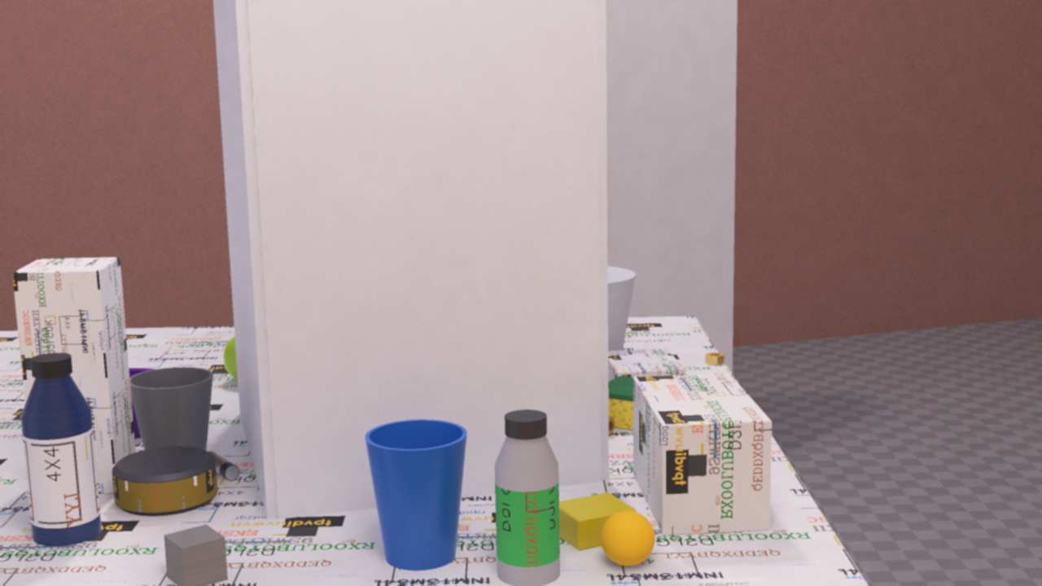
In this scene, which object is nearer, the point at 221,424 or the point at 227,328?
the point at 221,424

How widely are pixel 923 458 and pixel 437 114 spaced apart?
8.784ft

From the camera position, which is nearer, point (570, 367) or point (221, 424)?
point (570, 367)

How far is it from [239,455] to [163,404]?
0.300 feet

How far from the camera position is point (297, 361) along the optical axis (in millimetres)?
1065

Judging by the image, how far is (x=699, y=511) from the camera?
1033 mm

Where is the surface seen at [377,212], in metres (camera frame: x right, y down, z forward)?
(-0.114, -0.064, 1.059)

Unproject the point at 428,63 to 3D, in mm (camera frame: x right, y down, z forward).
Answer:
(-72, -180, 1048)

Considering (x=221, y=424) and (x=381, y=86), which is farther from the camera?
(x=221, y=424)

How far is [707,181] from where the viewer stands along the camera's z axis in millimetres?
3134

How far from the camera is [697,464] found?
102.5 cm

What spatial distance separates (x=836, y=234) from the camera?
464.9cm

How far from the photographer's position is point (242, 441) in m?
1.29

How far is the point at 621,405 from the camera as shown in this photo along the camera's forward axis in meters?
1.30

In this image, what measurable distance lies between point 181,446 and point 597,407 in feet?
1.19

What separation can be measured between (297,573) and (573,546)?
0.21 meters

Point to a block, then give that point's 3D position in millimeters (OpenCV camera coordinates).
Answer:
(588, 518), at (51, 170, 1007)

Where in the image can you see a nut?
[715, 358]

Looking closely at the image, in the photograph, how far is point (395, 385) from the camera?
1.09 meters
